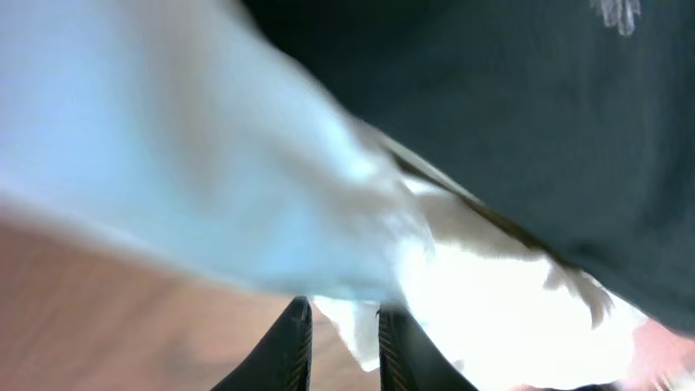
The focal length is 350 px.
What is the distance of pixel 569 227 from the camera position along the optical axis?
11.6 centimetres

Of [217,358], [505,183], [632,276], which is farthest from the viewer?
[217,358]

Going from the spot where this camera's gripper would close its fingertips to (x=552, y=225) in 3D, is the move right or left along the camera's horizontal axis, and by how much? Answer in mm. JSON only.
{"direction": "right", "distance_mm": 69}

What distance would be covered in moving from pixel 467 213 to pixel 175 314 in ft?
0.407

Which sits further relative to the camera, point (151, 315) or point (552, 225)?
point (151, 315)

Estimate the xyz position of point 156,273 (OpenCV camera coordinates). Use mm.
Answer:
(-73, 31, 136)

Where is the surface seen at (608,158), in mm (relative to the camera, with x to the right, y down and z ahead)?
(79, -11, 105)

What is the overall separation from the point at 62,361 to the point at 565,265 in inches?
8.25

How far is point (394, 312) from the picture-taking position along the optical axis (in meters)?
0.083

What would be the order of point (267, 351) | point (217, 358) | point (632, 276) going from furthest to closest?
point (217, 358) → point (632, 276) → point (267, 351)

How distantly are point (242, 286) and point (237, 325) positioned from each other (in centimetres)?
2.3

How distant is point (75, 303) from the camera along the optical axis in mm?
138

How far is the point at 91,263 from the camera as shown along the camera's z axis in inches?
5.14

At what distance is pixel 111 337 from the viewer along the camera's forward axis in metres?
0.149

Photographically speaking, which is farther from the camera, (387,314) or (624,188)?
(624,188)

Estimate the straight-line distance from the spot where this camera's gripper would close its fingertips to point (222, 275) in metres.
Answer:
0.066

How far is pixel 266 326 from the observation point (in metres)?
0.157

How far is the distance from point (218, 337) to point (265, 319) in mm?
23

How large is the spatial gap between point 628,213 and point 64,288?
0.671 feet

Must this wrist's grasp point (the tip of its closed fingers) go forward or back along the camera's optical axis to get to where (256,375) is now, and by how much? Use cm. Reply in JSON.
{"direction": "back", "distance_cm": 3.8}

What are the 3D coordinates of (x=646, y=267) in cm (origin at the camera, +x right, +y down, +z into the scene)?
(10.9, 2.7, 12.6)

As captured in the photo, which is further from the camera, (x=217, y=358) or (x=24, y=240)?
(x=217, y=358)

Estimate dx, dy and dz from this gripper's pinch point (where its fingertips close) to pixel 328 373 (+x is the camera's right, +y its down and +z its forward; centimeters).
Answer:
(-0.8, 5.6, 8.3)

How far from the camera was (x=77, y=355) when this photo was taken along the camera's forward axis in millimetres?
151

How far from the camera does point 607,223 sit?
11.7 centimetres

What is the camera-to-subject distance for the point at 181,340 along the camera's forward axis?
155 millimetres

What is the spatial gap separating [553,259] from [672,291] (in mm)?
48
